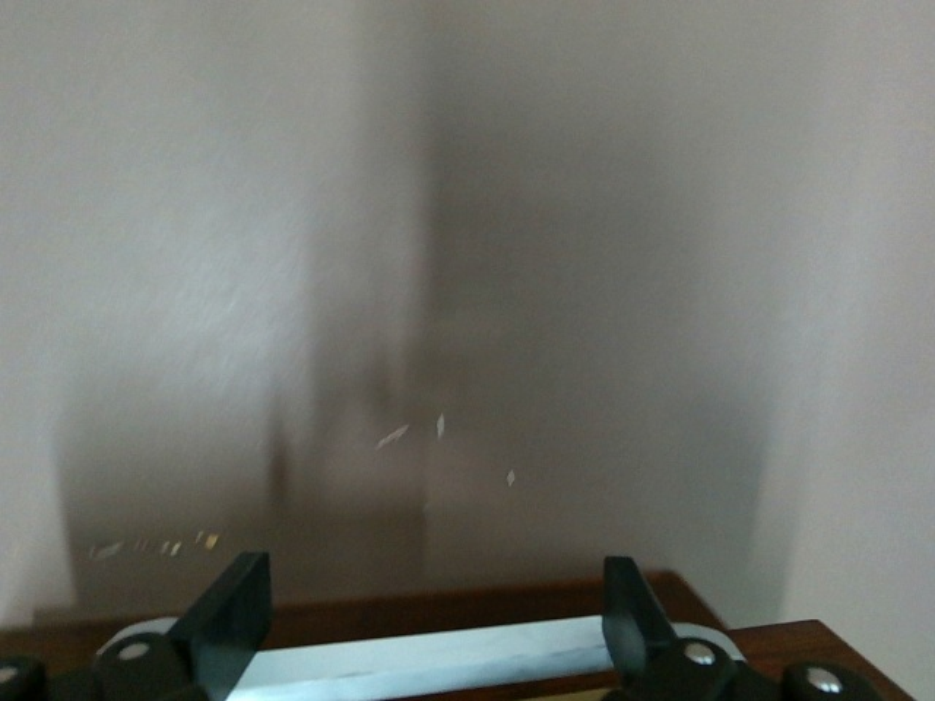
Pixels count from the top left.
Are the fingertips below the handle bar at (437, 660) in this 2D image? No.
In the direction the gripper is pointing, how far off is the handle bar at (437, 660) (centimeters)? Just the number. 1.2
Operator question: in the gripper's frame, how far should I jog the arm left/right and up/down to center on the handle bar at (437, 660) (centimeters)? left: 0.1 / down: 3.6
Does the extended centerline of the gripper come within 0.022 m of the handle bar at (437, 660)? No.
